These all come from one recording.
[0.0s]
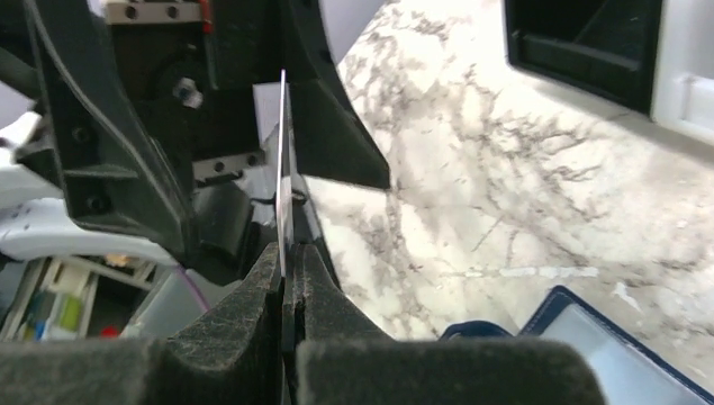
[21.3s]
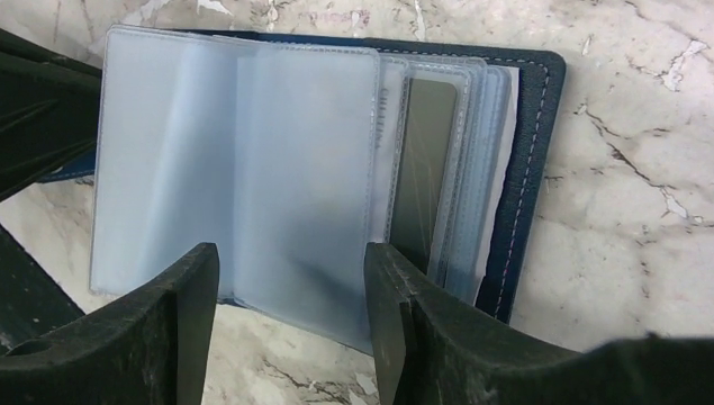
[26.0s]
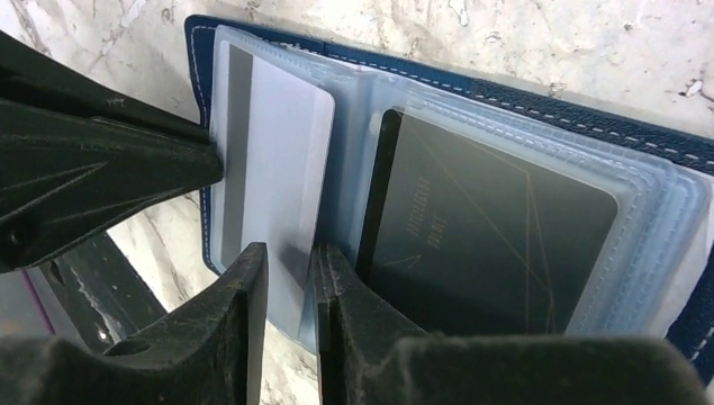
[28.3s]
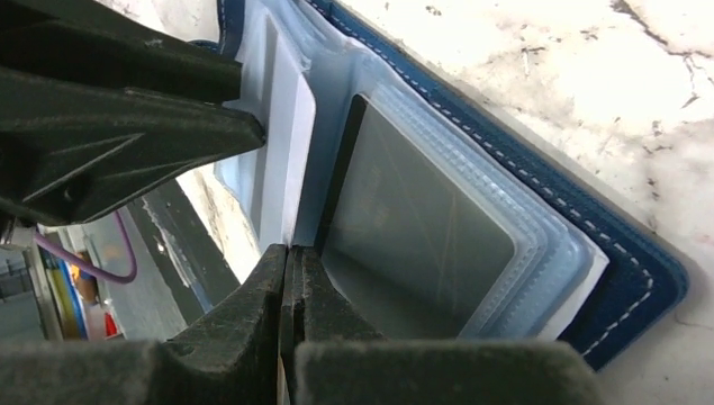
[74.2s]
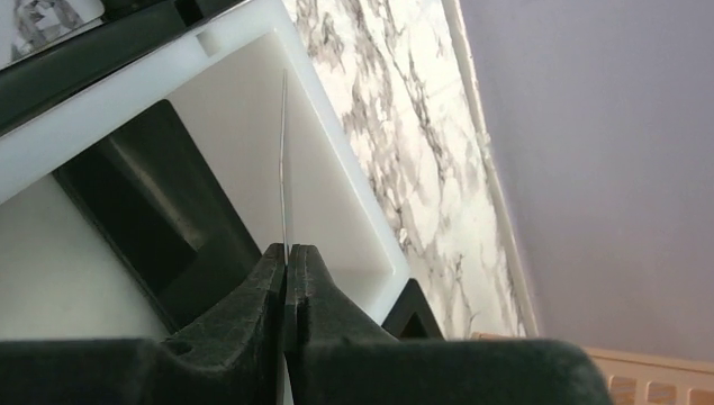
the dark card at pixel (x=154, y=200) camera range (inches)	7.5
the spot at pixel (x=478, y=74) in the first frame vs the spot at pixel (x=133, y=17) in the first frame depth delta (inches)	8.3
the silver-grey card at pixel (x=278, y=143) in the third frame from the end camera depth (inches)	5.7
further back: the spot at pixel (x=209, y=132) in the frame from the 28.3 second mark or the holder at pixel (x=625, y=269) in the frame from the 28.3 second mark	spot at pixel (x=209, y=132) in the frame from the 28.3 second mark
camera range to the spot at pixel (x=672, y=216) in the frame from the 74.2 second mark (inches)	16.0
